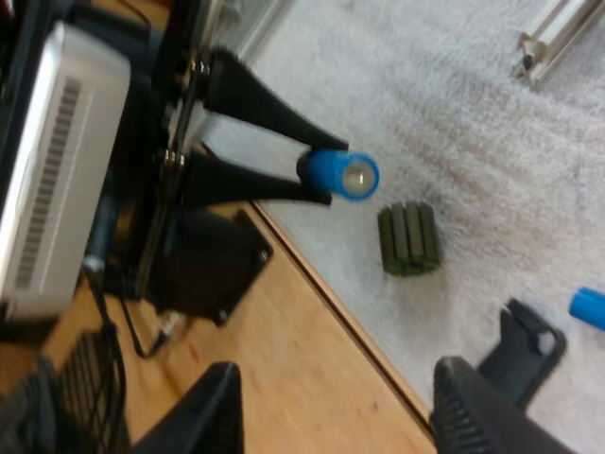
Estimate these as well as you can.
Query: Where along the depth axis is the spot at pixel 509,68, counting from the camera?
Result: 41.1 cm.
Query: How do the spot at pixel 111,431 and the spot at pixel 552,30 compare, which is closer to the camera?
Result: The spot at pixel 552,30.
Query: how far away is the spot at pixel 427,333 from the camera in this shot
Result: 39.2 cm.
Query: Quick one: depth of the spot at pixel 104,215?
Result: 24.6 cm.
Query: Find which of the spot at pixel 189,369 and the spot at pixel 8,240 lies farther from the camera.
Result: The spot at pixel 189,369.
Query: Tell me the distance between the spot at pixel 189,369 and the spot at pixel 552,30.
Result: 42.3 cm.
